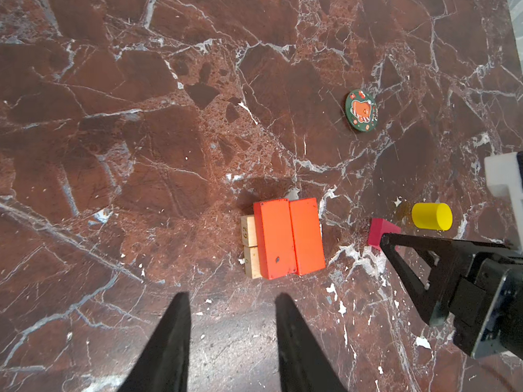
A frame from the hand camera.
Query: I want to know the distance between the gripper fingertips and the round green badge at pixel [361, 110]. (Unit: cm) Digits only.
Result: 28.8
